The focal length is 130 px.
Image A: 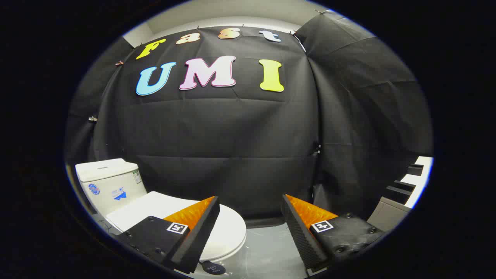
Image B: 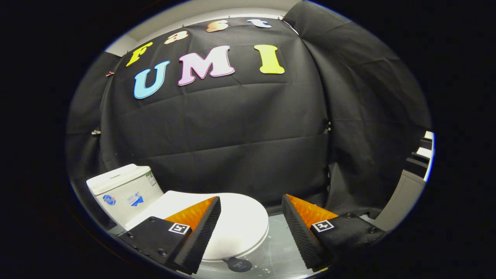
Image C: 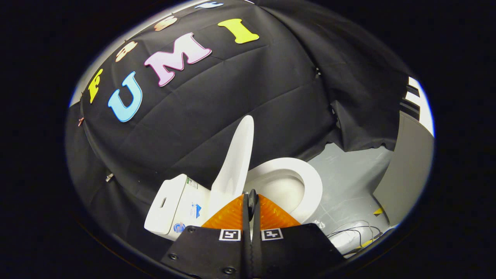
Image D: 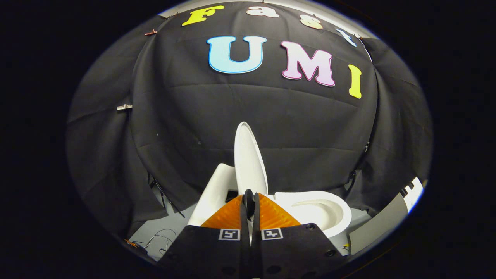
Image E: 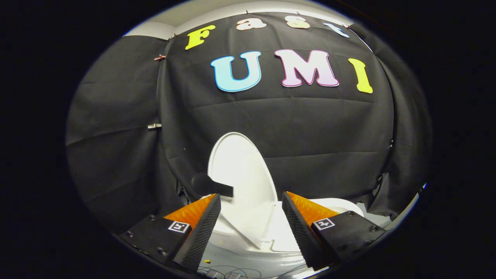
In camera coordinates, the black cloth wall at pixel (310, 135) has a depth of 69.6 cm.
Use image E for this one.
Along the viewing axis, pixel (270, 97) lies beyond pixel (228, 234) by 42.6 cm.
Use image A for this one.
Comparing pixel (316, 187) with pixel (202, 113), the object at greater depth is pixel (316, 187).
